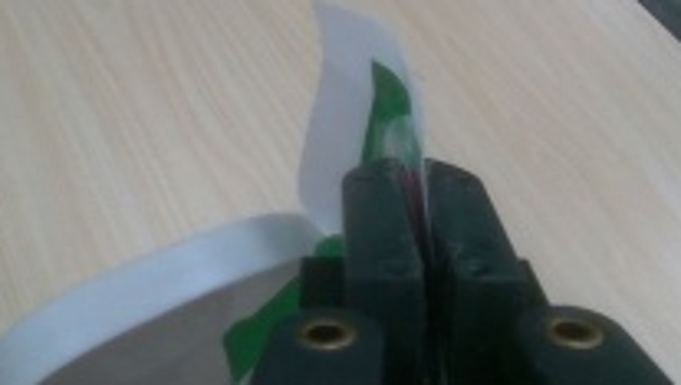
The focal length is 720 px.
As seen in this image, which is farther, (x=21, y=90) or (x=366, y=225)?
(x=21, y=90)

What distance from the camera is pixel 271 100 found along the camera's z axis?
15.26 inches

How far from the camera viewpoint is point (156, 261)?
0.121m

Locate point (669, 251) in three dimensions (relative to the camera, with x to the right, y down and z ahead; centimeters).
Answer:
(17.5, 3.1, 38.1)

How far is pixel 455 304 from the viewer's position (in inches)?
3.06

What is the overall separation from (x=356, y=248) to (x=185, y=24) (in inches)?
13.83

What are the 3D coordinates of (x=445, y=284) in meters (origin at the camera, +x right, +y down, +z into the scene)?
(0.012, 0.010, 0.082)

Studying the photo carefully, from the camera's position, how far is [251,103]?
15.11 inches

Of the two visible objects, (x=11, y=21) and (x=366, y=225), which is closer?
(x=366, y=225)

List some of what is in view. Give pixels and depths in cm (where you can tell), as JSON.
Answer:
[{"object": "white strip", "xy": [136, 330], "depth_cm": 11.7}, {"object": "thin white film", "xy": [340, 103]}]

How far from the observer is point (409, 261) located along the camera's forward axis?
0.082 m

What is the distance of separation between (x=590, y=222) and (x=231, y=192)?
190 mm

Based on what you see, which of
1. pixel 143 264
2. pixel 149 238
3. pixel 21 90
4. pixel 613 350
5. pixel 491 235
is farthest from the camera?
pixel 21 90

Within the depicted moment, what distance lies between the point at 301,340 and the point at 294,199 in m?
0.285

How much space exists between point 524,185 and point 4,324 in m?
0.261

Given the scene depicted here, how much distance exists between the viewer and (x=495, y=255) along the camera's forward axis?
0.270 ft

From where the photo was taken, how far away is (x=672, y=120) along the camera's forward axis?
1.450 ft

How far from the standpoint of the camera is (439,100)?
412 mm
